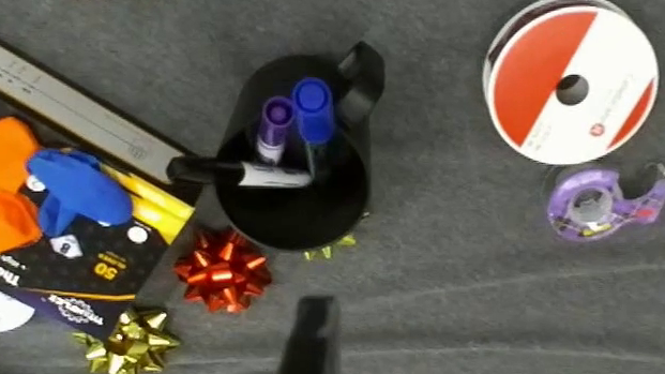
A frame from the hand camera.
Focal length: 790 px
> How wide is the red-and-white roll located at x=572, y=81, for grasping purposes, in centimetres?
9.8
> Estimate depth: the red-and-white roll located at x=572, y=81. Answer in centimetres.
47.1
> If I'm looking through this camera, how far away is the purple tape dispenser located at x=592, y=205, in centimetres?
51.9
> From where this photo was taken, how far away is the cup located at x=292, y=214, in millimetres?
447
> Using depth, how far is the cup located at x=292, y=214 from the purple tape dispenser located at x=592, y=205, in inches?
7.9
